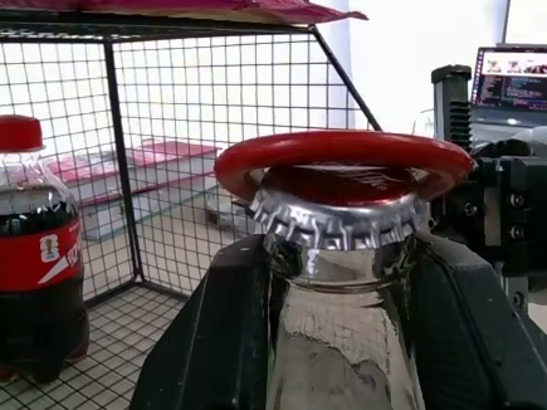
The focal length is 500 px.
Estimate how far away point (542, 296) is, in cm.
16.8
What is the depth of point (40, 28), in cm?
17.3
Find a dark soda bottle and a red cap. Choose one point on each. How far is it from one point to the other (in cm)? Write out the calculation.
Dark soda bottle: pixel (20, 220), depth: about 27.6 cm
Red cap: pixel (6, 132), depth: about 25.9 cm
Offset across the image: about 4.7 cm
Depth offset = 27.6 - 25.9 = 1.7 cm
Total distance = sqrt(offset across the image^2 + depth offset^2) = sqrt(4.7^2 + 1.7^2) = 5.0 cm
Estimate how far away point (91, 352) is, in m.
0.339
